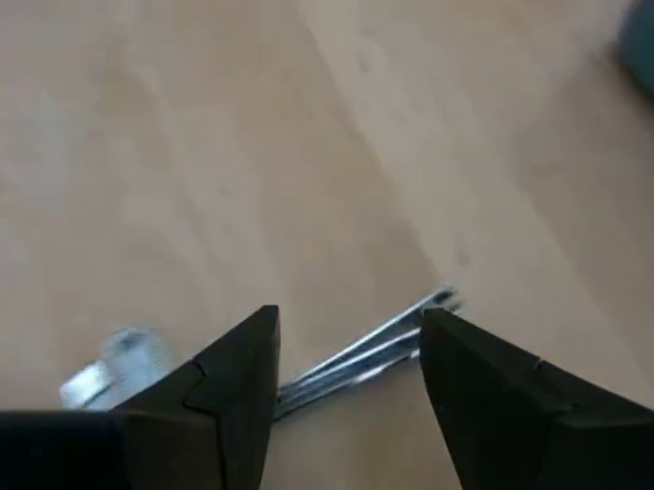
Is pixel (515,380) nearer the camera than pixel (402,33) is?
yes
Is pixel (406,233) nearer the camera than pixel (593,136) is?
yes
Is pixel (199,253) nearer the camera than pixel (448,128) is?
yes
